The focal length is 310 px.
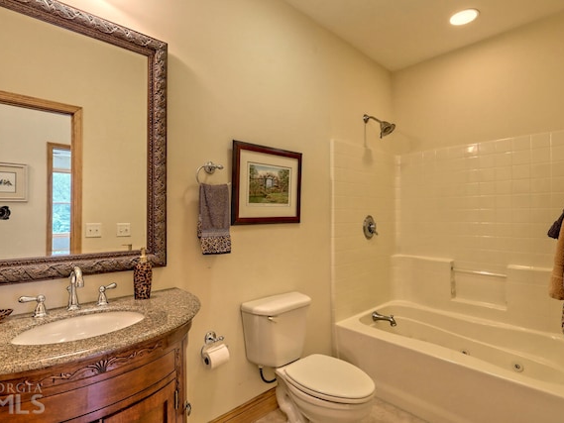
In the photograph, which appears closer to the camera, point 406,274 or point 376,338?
point 376,338

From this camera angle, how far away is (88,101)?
51.6 inches

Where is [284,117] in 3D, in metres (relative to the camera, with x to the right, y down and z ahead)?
(0.02, -0.63, 2.08)

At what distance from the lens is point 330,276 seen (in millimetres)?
2375

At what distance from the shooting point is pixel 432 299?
9.00 feet

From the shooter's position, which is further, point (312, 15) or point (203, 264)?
point (312, 15)

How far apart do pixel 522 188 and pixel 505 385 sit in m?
1.42

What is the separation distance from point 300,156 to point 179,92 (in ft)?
2.92

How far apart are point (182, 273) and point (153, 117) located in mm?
768

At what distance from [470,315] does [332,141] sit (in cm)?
178

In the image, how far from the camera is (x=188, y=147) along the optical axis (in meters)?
1.59

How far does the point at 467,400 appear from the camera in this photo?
1.78 m

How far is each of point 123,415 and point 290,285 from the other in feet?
4.30

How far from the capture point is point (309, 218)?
2.24 m

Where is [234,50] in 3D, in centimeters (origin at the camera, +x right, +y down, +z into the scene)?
(-28, -93, 180)

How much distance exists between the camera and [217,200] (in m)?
1.60

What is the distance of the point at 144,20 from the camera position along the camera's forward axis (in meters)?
1.45

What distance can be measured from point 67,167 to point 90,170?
0.08 metres

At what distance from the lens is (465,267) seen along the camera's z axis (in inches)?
103

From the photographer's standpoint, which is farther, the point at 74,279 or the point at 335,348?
the point at 335,348

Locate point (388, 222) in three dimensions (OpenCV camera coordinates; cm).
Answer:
(99, 10, 295)

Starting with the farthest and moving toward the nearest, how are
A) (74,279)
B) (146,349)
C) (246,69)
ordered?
(246,69), (74,279), (146,349)

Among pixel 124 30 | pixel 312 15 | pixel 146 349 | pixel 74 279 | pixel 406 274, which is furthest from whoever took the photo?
pixel 406 274
